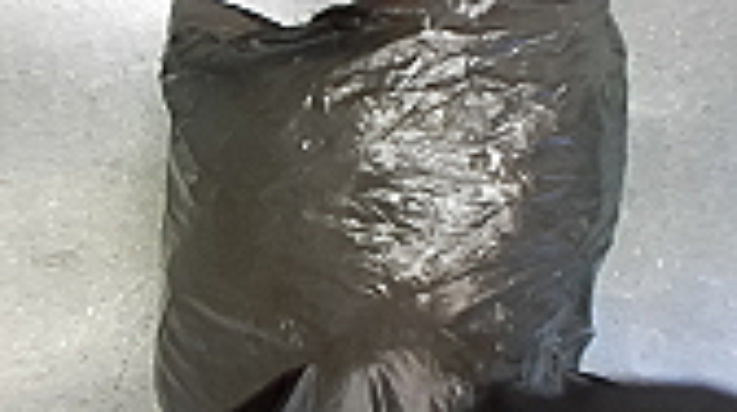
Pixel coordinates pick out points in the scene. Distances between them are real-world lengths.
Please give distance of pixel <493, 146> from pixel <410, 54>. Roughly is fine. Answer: About 45 millimeters
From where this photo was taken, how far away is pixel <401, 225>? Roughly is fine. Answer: About 138 millimeters
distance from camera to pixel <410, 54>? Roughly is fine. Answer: About 138 millimeters
